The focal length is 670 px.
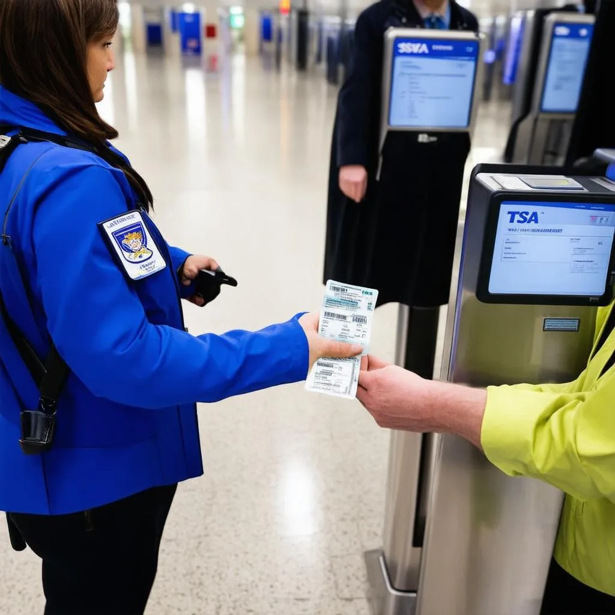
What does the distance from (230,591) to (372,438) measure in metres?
0.92

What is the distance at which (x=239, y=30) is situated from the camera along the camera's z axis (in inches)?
977

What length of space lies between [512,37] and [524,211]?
1200 cm

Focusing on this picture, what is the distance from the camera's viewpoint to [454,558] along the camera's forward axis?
1.29m

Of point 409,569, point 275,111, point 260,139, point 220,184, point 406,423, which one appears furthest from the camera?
point 275,111

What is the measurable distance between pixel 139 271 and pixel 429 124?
1.45 meters

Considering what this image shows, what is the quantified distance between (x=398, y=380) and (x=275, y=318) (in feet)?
8.12

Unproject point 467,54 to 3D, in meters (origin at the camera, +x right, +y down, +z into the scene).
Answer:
(0.50, -0.79, 2.07)

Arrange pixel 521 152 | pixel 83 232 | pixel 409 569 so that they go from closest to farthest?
pixel 83 232 < pixel 409 569 < pixel 521 152

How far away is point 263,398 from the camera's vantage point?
2900 mm

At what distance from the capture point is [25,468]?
1.08 m

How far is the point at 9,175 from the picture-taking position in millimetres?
931

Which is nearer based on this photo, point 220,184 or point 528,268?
point 528,268

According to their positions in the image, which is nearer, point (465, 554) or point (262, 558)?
point (465, 554)

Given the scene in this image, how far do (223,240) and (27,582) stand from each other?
3.03 meters

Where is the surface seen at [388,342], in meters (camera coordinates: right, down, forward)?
(0.42, 0.18, 3.48)

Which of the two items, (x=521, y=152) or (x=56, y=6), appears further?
(x=521, y=152)

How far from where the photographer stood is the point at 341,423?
9.02 feet

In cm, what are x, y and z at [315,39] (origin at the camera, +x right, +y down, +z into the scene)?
(21, -736, 1827)

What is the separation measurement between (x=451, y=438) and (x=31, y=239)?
76 cm

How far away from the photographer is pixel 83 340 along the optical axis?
90cm

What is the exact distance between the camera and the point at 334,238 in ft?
8.01

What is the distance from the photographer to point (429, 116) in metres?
2.13
